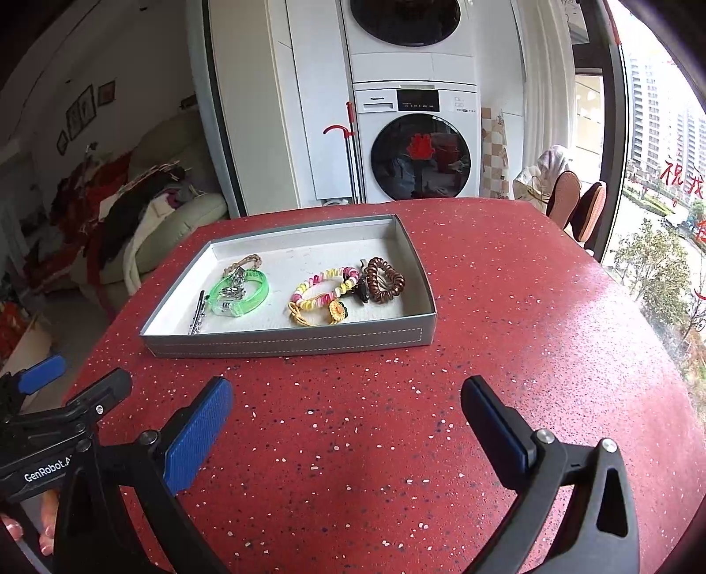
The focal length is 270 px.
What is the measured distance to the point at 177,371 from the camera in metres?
0.229

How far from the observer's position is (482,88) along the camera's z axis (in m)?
0.910

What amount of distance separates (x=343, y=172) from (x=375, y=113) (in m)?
0.356

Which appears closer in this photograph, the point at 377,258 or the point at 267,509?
the point at 267,509

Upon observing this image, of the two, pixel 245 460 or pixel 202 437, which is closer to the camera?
pixel 202 437

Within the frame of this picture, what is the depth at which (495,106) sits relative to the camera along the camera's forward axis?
3.089 ft

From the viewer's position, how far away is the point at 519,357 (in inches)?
7.70

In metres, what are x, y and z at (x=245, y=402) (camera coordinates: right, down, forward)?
(-0.080, 0.081, 0.199)

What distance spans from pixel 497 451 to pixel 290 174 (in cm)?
113.0

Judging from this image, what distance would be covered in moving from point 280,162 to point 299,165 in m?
0.145

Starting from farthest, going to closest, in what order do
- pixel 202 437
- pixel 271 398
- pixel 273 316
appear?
pixel 273 316 > pixel 271 398 > pixel 202 437

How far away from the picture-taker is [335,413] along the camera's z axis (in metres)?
0.186

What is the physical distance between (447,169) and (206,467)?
1385 millimetres

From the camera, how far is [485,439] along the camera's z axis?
79mm

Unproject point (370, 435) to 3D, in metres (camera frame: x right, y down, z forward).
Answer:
(0.017, 0.090, 0.168)

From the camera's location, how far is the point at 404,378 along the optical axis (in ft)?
0.662

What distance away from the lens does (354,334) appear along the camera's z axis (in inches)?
8.31
